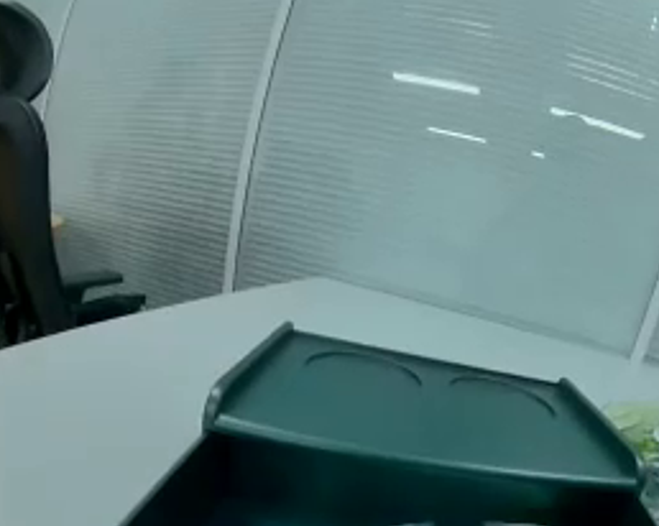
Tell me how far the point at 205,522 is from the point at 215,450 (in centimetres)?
4.5

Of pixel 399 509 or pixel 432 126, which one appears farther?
pixel 432 126

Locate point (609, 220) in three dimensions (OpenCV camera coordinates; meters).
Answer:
(0.652, -0.130, 0.772)

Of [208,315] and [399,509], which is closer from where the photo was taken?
[399,509]

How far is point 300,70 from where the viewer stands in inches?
43.48

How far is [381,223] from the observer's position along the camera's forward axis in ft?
3.344

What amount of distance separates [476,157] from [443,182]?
0.104 m

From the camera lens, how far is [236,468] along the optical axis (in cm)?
20.6

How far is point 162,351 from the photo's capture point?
43.9cm

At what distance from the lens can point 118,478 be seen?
0.229 m

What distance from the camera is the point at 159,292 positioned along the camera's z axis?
137.4cm

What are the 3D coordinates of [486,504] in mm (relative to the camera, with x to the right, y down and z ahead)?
(82, 136, 177)

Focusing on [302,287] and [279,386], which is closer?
[279,386]

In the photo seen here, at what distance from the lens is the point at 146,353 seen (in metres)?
0.426

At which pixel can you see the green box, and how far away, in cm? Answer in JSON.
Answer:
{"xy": [402, 417], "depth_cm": 21.8}

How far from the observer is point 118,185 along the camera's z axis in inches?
56.49

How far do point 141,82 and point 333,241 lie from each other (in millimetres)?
944

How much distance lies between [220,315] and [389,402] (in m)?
0.429
